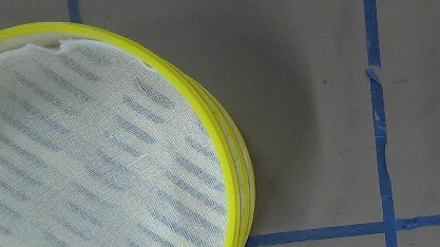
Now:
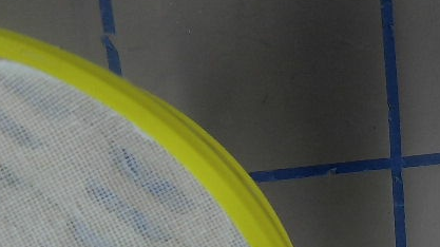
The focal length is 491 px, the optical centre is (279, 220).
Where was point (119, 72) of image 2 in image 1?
[381, 104]
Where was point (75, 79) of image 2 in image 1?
moved
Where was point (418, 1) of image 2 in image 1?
out of view
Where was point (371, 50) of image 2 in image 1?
out of view
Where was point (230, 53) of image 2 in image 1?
out of view
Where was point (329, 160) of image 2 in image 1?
out of view
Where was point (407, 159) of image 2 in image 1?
out of view
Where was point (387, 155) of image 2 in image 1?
out of view
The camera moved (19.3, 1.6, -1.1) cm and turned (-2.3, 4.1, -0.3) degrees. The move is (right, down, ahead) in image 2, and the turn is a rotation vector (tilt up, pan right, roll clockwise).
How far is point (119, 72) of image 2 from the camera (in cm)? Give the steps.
Match in image 1: (381, 104)
Lens distortion: small
Corrected for the turn = (381, 104) rotated by (2.3, -4.1, 0.3) degrees = (346, 85)
Disparity in x = 346 - 119 = 227 px
Pixels from centre = 346 - 279 = 67 px
Depth = (focal length * move right - pixels from centre * move ahead) / disparity = (491 * 19.3 - 67 * (-1.1)) / 227 = (9476.3 - (-73.7)) / 227 = 9550 / 227 = 42.1 cm
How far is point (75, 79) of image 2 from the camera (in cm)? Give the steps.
Match in image 1: it moved, so can't triangulate
Depth by eye: about 12.1 cm
